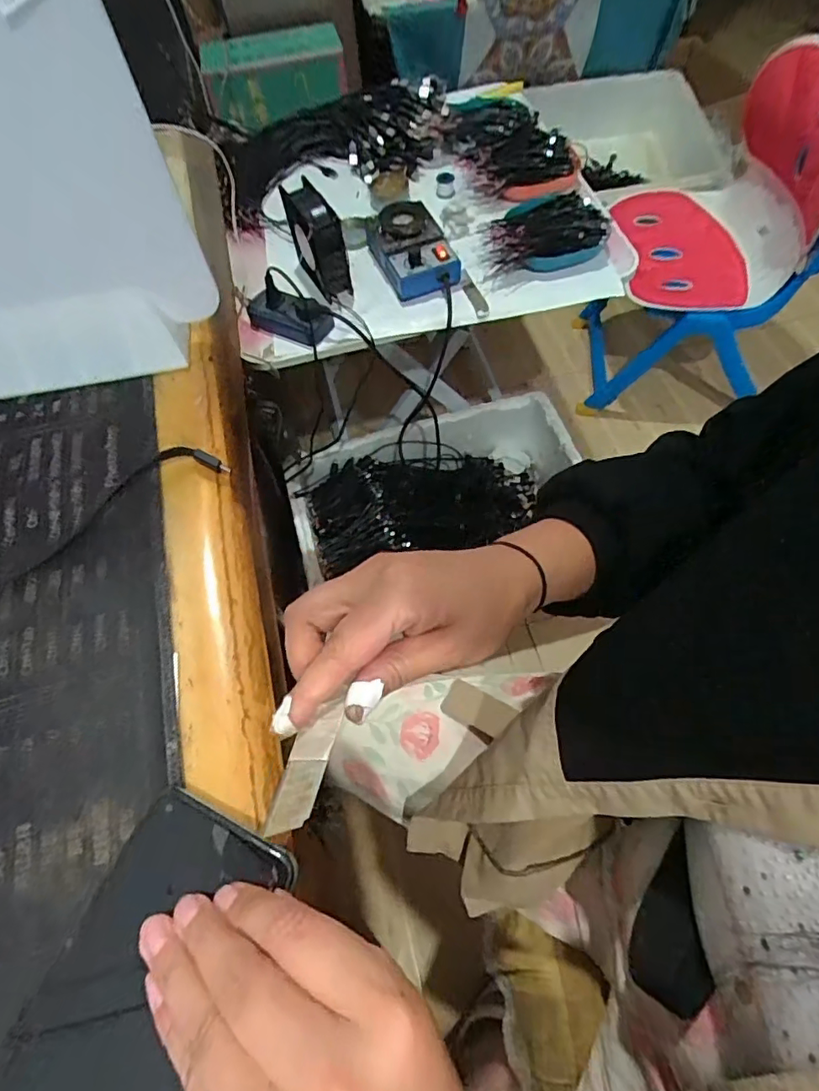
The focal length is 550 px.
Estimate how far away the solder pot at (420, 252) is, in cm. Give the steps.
Endpoints: (388, 204), (440, 292)
True size: about 14.4 cm
Apparent size = sqrt((440 - 388)^2 + (292 - 204)^2) = 102 px
Distance = focal length * true size / apparent size = 550 * 14.4 / 102 = 77.6 cm
